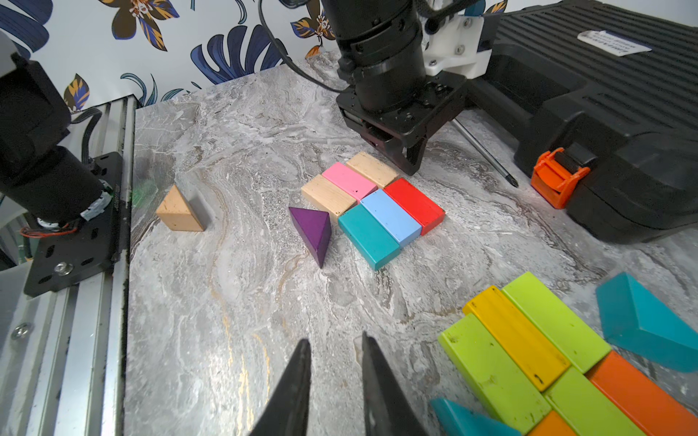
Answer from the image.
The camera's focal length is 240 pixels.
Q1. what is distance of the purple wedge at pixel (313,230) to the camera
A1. 8.6 inches

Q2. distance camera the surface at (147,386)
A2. 7.0 inches

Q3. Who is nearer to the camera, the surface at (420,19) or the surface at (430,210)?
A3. the surface at (420,19)

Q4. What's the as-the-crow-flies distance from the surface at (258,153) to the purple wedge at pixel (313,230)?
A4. 6.9 inches

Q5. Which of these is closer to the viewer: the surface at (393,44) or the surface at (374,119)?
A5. the surface at (393,44)

